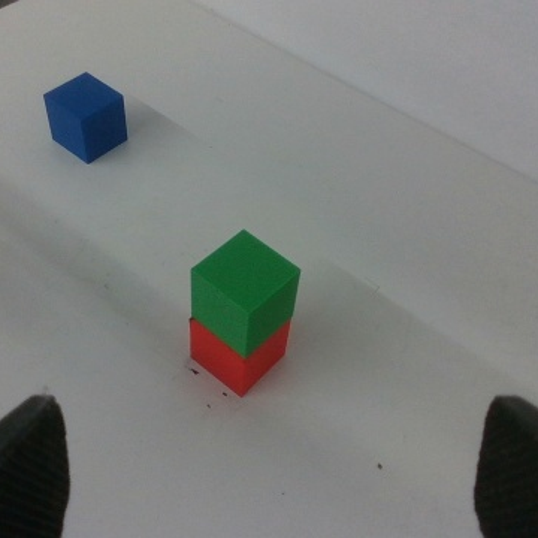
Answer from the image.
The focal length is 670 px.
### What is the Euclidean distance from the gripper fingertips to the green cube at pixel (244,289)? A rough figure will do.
290 millimeters

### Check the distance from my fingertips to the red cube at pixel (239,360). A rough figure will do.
331 millimeters

